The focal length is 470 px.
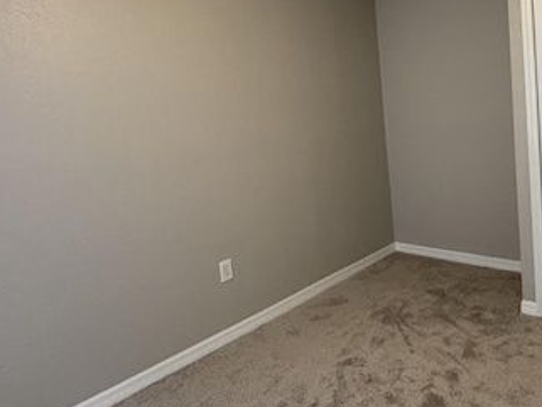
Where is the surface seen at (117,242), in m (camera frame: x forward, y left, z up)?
(2.54, 0.72, -0.17)

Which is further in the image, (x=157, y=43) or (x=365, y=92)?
(x=365, y=92)

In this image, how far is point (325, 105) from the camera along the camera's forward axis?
3.43 m

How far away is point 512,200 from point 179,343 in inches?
95.9

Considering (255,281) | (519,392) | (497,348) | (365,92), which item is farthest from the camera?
(365,92)

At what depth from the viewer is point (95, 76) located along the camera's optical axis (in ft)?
7.84

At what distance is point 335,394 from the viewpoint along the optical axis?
7.52 ft

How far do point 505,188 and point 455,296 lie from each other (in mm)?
919

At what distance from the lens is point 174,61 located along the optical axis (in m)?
2.64

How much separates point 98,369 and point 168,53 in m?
1.60

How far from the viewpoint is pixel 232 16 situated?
2840 millimetres

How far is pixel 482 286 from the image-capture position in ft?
10.5

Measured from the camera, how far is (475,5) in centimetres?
312

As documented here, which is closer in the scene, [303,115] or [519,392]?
[519,392]

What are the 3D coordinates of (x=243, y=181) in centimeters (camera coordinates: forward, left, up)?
(301, 14, 15)

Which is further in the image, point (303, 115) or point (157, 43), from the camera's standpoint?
point (303, 115)

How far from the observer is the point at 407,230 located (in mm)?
4038

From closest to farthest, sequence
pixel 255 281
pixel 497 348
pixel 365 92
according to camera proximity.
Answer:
pixel 497 348, pixel 255 281, pixel 365 92

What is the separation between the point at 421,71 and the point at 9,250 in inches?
115

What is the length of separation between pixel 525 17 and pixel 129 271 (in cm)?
250

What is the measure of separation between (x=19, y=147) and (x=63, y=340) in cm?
88

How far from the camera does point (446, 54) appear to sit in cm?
339

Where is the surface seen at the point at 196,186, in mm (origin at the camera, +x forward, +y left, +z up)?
(2798, 393, 113)
